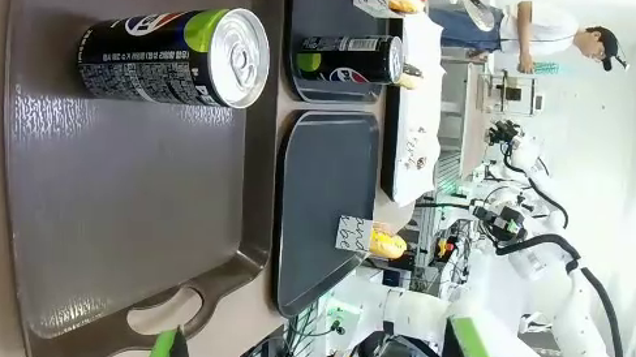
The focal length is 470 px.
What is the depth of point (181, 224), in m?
0.40
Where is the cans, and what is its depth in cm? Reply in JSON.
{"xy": [177, 60], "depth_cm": 22.4}
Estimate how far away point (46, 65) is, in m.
0.26
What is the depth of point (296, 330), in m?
1.00
